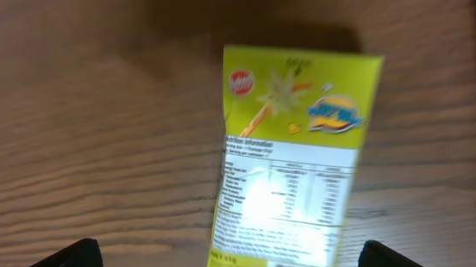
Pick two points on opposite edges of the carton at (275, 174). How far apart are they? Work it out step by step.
Real span: about 7.1 cm
Edge pixels: (222, 170), (351, 181)
Apparent span = sqrt((351 - 222)^2 + (181 - 170)^2) = 129 px
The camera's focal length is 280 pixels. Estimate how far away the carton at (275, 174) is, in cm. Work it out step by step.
Distance from the camera = focal length * real span / apparent span = 280 * 7.1 / 129 = 15.4 cm
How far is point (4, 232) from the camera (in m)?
0.242
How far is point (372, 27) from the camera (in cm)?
15.7
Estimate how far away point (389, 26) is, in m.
0.155
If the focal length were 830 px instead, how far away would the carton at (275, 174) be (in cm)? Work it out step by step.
Distance from the camera = focal length * real span / apparent span = 830 * 7.1 / 129 = 45.7 cm
